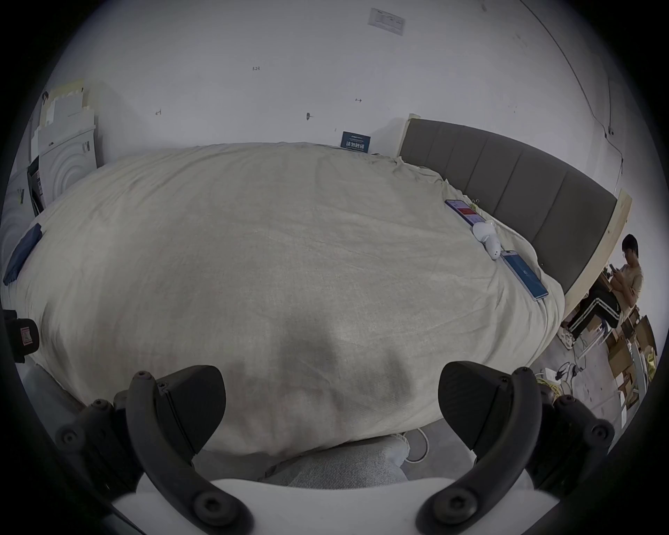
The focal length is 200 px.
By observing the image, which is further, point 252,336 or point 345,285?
point 345,285

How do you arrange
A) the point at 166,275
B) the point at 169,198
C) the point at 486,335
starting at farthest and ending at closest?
the point at 169,198 > the point at 486,335 > the point at 166,275

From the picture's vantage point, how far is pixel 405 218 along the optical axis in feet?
1.22

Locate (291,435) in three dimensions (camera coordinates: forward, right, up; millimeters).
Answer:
(110, -32, -124)

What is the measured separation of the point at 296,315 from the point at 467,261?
12.03 inches

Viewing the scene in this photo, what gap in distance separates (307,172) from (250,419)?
0.51m

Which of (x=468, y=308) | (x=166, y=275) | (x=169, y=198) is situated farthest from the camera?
(x=169, y=198)

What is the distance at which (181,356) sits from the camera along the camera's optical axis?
11.7cm

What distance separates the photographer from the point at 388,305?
0.20m

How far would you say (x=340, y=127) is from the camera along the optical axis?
986mm

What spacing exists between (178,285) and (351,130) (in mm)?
1223

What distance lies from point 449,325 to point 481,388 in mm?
161

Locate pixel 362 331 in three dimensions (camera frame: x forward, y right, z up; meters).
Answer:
(0.175, 0.025, -0.058)

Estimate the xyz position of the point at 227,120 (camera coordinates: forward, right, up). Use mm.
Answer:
(820, -616, 849)

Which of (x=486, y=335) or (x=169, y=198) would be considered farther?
(x=169, y=198)

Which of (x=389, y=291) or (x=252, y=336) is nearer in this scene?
(x=252, y=336)

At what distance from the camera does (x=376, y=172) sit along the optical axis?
0.60m

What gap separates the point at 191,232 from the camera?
0.22 metres

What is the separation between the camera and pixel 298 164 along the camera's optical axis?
0.53 metres

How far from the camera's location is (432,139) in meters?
0.73

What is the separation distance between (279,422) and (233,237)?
0.21m

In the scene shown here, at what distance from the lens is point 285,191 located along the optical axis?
362 millimetres

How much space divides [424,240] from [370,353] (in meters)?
0.24
